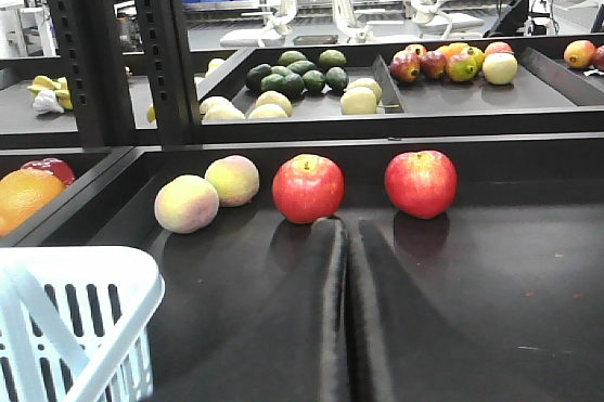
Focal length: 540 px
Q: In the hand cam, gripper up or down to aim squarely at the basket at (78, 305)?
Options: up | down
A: down
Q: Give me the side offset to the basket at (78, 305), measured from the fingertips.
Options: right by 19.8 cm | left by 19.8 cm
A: left by 19.8 cm
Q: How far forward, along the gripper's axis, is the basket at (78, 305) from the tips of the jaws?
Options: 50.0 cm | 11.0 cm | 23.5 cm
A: 23.5 cm
